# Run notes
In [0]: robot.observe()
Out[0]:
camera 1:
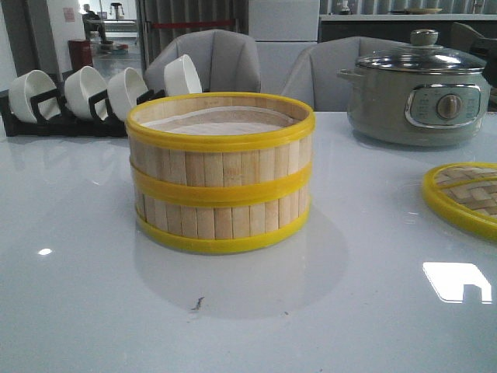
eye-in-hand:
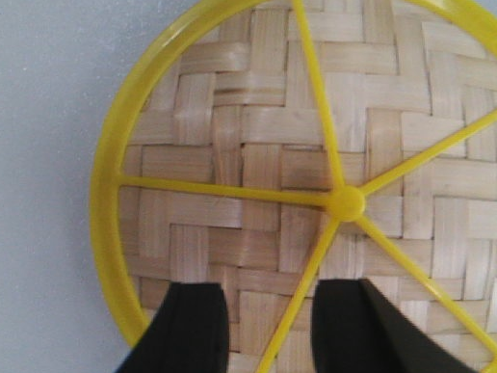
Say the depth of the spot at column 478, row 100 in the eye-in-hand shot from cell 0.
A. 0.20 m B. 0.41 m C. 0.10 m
A.

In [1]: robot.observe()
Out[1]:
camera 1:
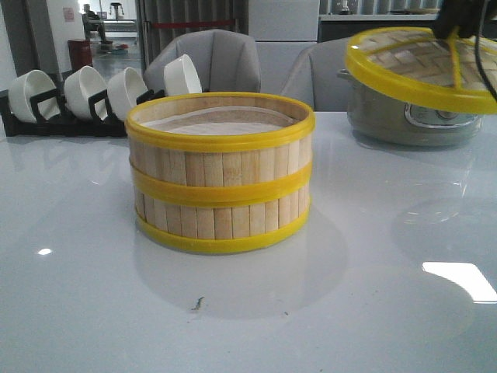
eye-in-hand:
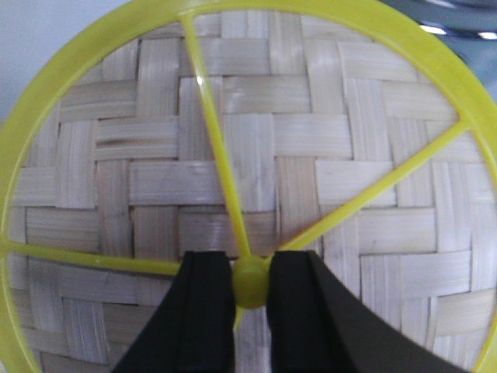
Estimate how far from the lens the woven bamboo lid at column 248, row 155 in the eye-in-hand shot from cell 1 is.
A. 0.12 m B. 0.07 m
A.

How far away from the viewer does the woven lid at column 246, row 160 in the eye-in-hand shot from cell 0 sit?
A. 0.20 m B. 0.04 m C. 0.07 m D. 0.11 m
A.

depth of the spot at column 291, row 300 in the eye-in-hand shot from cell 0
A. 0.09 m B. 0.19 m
B.

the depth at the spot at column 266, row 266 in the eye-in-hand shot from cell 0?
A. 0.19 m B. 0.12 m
A.

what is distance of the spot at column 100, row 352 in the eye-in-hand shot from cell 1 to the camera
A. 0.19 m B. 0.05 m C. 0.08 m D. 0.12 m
D.

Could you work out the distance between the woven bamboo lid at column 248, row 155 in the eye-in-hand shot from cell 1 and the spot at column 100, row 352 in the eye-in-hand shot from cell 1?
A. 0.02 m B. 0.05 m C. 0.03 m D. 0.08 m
D.

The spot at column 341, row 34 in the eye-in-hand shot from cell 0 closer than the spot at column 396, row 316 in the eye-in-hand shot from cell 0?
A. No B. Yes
A.

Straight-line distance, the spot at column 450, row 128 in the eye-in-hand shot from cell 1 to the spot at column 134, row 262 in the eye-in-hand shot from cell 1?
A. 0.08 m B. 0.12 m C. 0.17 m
B.

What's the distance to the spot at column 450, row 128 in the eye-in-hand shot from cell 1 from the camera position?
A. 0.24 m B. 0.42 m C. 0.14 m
C.

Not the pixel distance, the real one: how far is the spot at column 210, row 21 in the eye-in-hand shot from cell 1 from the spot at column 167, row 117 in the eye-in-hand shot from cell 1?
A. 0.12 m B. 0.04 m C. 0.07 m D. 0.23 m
B.

